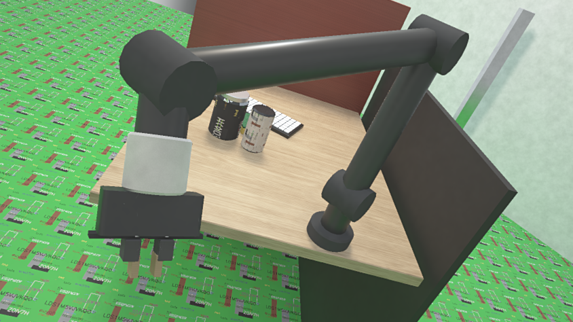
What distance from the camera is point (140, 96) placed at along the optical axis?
0.449 meters

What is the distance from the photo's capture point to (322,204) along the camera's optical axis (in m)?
1.011

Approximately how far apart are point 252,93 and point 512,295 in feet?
6.658

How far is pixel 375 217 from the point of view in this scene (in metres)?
1.045

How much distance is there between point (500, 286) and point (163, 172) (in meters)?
2.570

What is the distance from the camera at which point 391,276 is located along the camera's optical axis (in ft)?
2.941

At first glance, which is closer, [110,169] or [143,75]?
[143,75]

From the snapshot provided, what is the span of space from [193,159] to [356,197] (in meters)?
0.416

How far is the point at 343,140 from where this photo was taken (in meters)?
1.393

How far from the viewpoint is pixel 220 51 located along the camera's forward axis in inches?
18.78

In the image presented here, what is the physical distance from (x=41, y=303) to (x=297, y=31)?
134.8 centimetres

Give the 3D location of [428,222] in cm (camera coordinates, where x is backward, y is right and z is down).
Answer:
(-100.0, 35.0, 15.2)

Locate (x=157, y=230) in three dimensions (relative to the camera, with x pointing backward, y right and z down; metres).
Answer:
(-0.456, -0.148, 0.079)

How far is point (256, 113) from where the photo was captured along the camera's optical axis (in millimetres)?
1053

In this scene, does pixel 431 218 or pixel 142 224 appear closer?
pixel 142 224

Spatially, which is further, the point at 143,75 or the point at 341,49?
the point at 341,49

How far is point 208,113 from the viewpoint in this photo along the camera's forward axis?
48.15 inches
